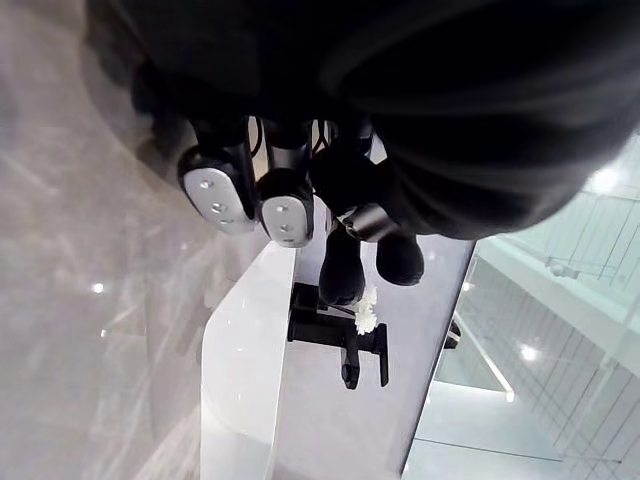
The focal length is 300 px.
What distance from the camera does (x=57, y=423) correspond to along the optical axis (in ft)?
0.230

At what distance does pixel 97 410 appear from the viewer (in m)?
0.084

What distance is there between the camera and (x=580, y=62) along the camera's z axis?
37 mm

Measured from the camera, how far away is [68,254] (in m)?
0.061

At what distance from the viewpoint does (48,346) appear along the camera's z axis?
2.53 inches

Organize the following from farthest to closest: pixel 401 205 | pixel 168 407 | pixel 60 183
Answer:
1. pixel 168 407
2. pixel 401 205
3. pixel 60 183

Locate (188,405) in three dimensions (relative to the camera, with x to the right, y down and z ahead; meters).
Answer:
(-0.065, 0.071, 0.142)

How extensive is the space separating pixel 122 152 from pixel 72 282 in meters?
0.032

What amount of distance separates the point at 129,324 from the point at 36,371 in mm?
26

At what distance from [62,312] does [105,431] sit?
1.78 inches

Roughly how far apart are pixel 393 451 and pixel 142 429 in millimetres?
895

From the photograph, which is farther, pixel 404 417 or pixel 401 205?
pixel 404 417

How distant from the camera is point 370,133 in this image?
9.3cm

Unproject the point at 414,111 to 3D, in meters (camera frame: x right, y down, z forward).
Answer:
(0.014, -0.024, 0.050)

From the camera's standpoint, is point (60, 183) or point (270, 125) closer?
point (60, 183)

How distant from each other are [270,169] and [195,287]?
47 millimetres

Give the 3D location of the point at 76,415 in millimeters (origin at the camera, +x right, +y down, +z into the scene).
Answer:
(-64, 41, 76)

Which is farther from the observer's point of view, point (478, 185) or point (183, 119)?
point (183, 119)

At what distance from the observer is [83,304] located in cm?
7.2

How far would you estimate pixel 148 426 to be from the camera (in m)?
0.111

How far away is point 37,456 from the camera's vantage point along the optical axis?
0.065m

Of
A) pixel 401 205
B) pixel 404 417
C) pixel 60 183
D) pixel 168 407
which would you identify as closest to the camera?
pixel 60 183

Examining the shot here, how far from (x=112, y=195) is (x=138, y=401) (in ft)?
0.234
